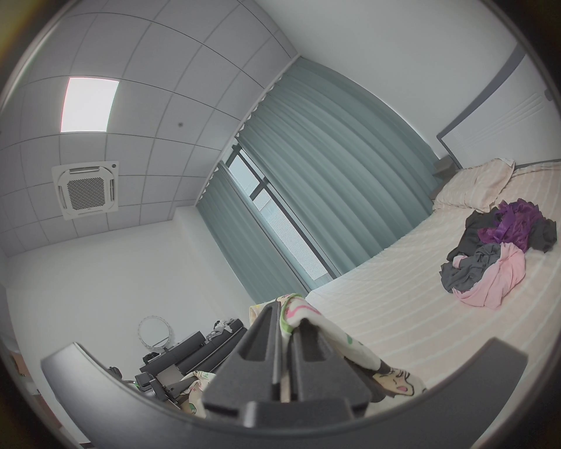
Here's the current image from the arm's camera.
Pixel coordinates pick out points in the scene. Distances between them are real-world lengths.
- How long would a straight line from point (x=175, y=122) to point (x=325, y=256) be? Tell me briefly.
- approx 2.59 m
- How long would a straight line from point (x=192, y=300) to point (x=209, y=214) be? Tell me briefly.
- approx 1.63 m
- How long would a straight line from point (x=263, y=168) to point (x=244, y=229) be? Tell me briefly.
- approx 1.01 m
